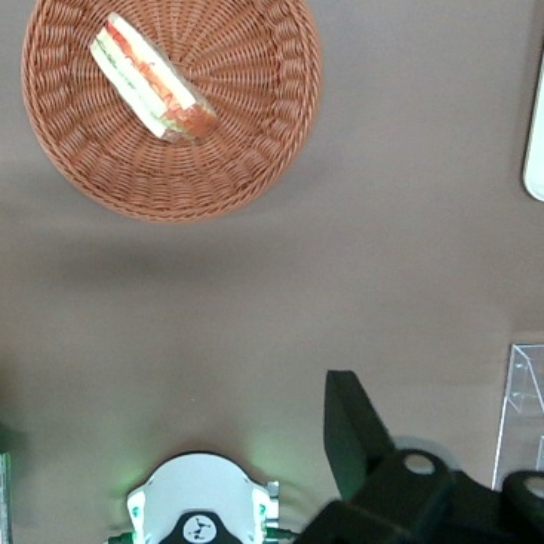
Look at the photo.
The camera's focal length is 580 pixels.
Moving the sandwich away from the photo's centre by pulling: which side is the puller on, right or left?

left

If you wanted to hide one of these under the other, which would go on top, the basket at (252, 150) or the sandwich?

the basket

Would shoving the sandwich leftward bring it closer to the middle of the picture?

no

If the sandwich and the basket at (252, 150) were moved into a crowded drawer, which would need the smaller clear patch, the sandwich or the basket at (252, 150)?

the sandwich

